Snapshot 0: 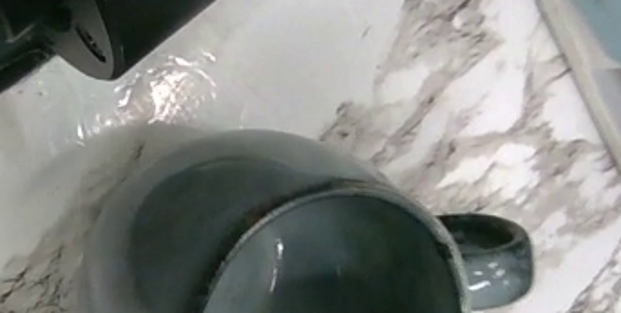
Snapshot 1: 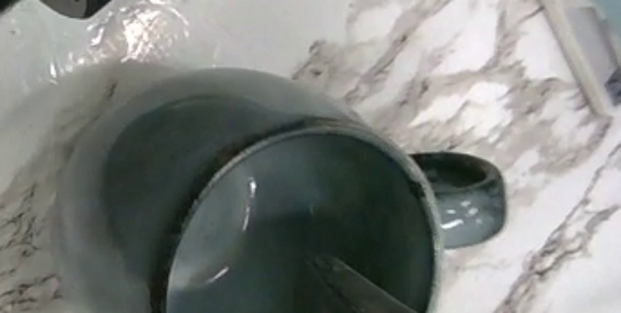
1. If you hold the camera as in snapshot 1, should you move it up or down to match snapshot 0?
Up.
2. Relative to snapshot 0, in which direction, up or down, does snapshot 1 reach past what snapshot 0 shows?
Down.
